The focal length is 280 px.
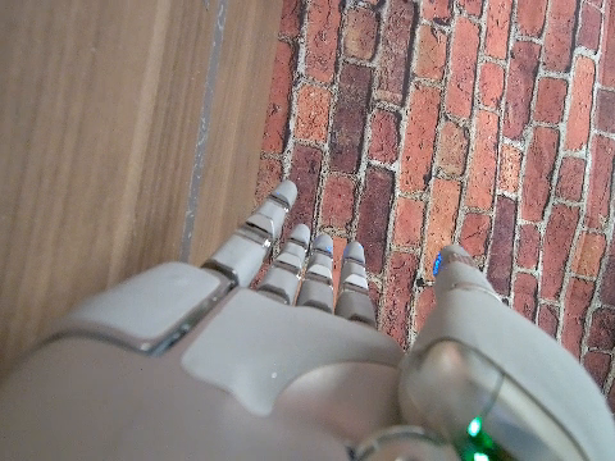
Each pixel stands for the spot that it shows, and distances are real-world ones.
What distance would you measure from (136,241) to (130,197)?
0.024m

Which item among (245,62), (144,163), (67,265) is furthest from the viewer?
(245,62)

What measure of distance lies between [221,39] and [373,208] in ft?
1.133

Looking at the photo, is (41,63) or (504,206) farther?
(504,206)

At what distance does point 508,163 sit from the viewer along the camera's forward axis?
20.70 inches

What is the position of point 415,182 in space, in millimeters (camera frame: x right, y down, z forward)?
(206, -83, 517)

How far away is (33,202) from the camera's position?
104 mm

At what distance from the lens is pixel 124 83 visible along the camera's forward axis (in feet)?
0.461

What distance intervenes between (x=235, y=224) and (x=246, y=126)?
0.381 feet

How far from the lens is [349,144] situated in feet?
1.691

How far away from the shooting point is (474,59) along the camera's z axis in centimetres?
52.1

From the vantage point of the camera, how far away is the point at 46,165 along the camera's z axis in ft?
0.352

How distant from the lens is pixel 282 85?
0.514 m

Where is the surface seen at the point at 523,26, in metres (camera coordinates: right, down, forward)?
(0.430, -0.376, 0.527)

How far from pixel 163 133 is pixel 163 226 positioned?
0.170ft

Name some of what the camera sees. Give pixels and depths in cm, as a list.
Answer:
- brick wall (505,153): 52.6 cm

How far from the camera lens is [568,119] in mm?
522

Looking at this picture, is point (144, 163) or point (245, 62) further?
point (245, 62)
